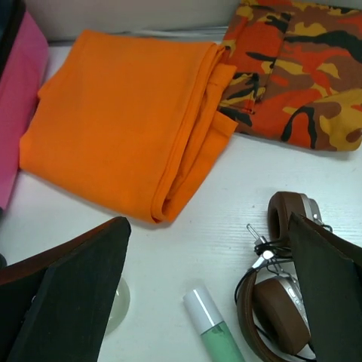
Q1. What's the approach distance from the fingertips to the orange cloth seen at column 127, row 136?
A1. Close to 248 mm.

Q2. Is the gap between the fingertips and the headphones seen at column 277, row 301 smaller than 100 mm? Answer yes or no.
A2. No

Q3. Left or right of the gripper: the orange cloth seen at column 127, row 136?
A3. Left, judging by the image.

